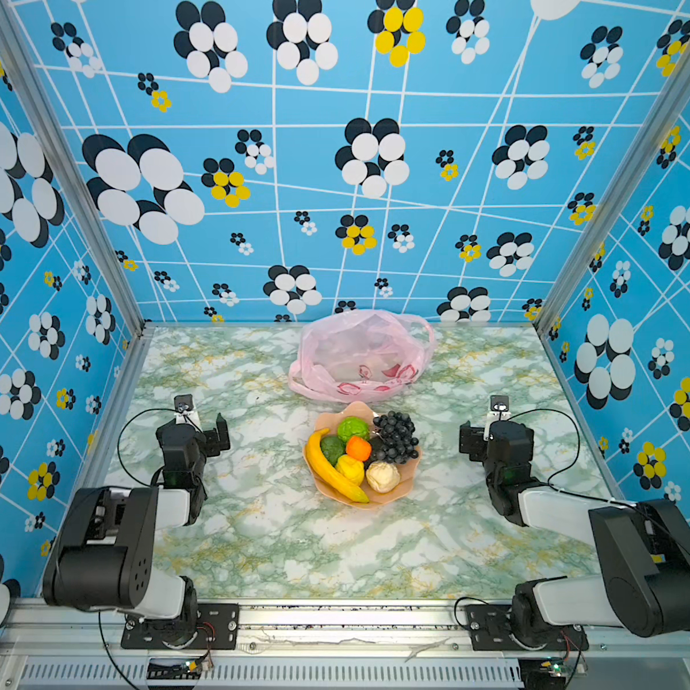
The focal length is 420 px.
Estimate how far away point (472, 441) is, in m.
0.851
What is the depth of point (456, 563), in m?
0.823
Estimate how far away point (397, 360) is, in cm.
114.3
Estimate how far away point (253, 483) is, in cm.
92.8
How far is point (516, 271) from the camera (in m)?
1.136
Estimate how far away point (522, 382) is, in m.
1.100
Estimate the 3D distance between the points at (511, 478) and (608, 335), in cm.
52.5
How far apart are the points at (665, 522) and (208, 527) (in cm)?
74.5
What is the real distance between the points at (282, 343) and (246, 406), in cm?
22.1
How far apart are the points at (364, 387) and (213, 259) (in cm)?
51.3
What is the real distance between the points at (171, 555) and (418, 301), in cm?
88.8
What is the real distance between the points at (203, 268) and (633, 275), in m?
1.010
